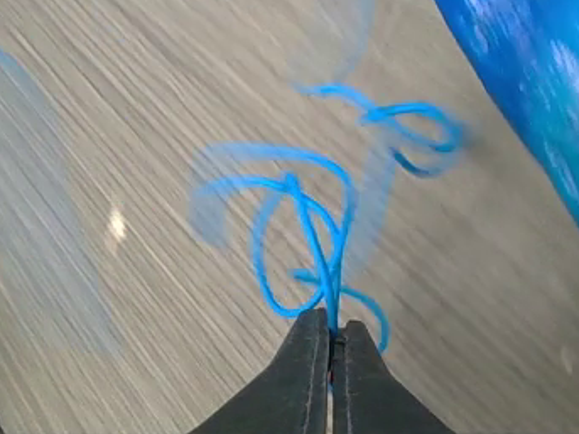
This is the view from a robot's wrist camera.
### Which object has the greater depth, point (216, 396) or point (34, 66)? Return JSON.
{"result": "point (34, 66)"}

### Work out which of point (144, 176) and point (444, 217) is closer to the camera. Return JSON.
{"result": "point (444, 217)"}

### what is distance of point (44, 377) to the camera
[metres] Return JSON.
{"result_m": 0.261}

